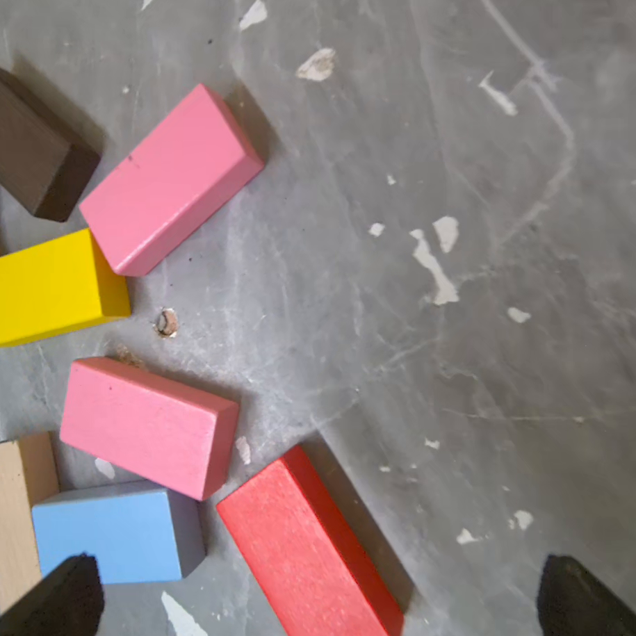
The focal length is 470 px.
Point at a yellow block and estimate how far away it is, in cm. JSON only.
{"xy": [51, 290], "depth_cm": 17.3}
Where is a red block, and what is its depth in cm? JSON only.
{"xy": [311, 565], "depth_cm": 14.4}
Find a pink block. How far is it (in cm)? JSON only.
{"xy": [194, 160], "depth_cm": 15.4}
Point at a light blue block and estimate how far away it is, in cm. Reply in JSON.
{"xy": [135, 525], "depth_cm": 16.3}
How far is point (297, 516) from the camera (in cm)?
14.5
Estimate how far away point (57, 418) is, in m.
0.19
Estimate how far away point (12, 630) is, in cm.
7.3
